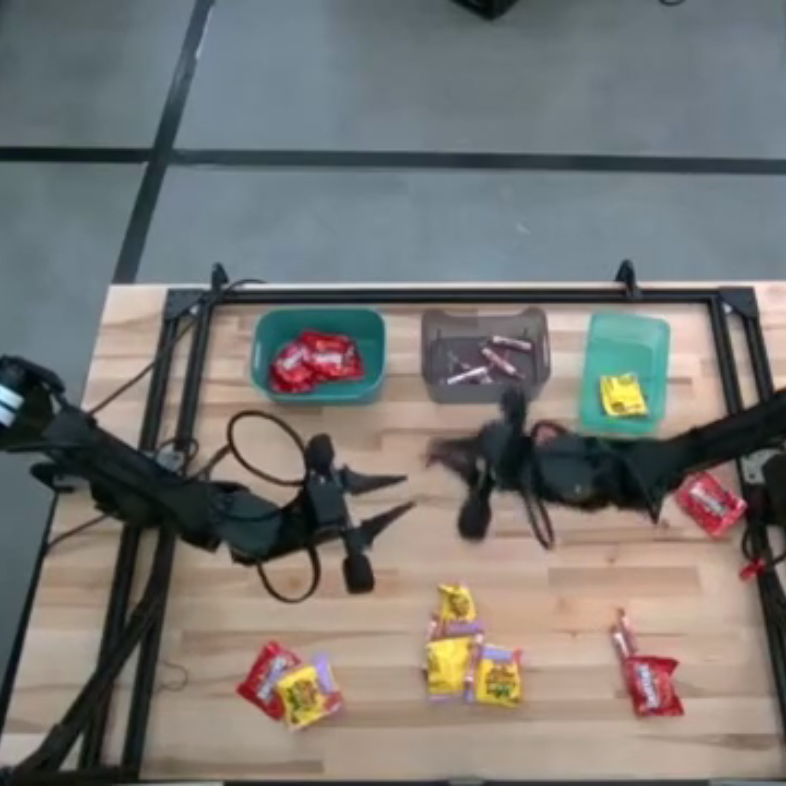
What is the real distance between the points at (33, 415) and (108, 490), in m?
0.175
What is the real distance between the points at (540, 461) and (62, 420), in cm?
50.3
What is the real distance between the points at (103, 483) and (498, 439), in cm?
49.5
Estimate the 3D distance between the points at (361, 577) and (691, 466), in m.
0.380
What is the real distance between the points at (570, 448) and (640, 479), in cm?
9.8
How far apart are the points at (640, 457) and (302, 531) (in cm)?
38.8
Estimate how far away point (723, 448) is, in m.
0.711
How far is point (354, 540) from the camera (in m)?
0.801
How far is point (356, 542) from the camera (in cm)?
80.1
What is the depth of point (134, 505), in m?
0.903
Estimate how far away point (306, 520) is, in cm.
78.4
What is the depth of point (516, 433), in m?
0.765
